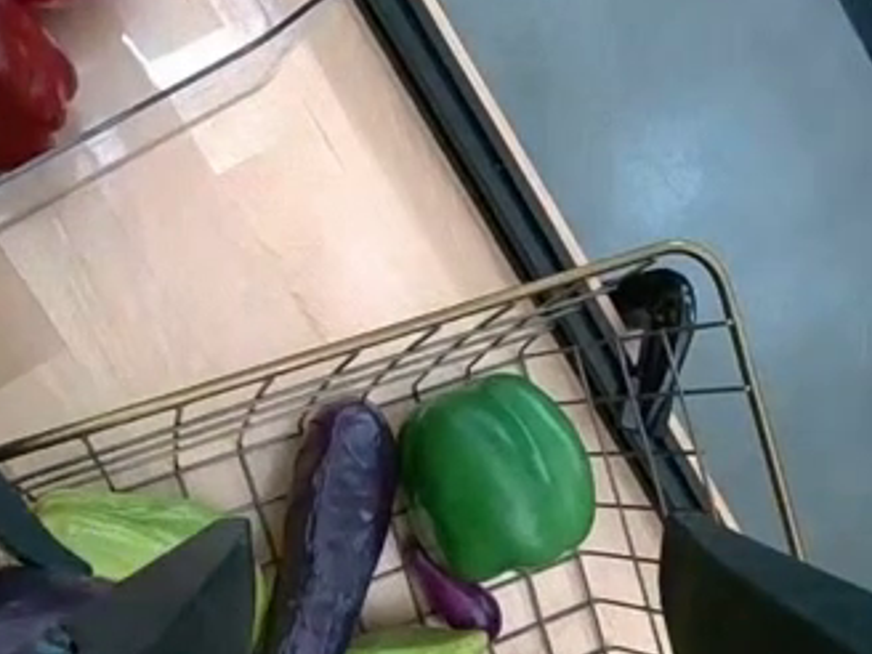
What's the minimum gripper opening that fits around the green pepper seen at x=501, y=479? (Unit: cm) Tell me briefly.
The green pepper seen at x=501, y=479 is roughly 7.5 cm across.
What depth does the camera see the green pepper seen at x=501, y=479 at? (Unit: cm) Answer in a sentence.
The distance from the camera to the green pepper seen at x=501, y=479 is 34.0 cm.
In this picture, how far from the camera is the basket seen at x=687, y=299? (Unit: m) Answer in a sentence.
The camera is separated from the basket seen at x=687, y=299 by 0.400 m.
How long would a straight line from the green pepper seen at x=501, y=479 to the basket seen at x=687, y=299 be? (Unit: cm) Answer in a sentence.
The basket seen at x=687, y=299 lies at a distance from the green pepper seen at x=501, y=479 of about 13.8 cm.
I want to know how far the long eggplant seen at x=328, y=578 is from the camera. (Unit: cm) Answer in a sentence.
The long eggplant seen at x=328, y=578 lies at roughly 34.1 cm from the camera.
